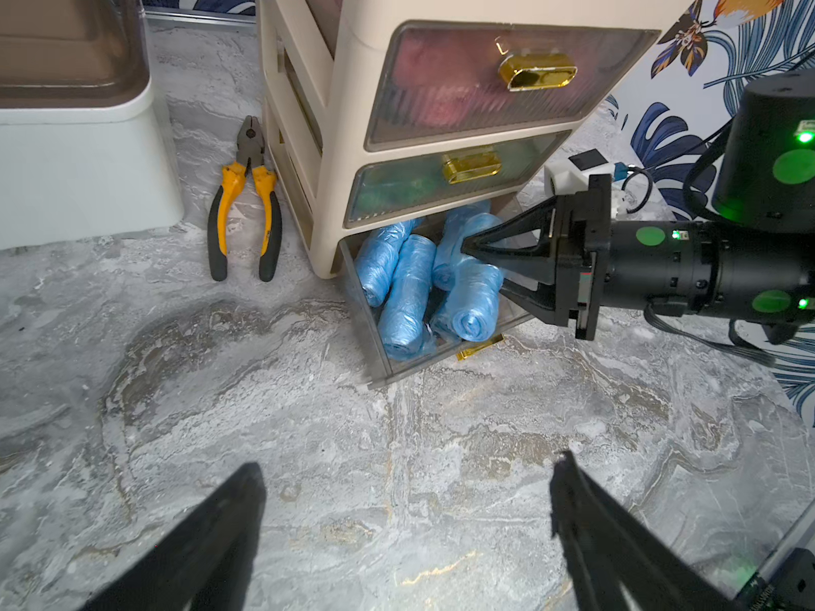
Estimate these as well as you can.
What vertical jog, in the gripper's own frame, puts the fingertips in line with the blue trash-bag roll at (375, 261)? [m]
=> down by 0.023 m
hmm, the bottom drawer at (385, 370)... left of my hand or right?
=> left
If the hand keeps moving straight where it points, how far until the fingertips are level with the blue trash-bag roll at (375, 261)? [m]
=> 0.208 m
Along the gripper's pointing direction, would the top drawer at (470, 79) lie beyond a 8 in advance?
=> no
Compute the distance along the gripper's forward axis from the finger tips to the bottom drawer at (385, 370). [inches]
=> 5.5 in
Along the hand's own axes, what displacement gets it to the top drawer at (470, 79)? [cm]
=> right by 3.0 cm, then up by 9.9 cm, then forward by 13.7 cm
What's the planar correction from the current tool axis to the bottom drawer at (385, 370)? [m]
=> left by 0.019 m, then down by 0.076 m
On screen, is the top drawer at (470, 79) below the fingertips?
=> no
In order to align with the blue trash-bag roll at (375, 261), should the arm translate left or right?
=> left
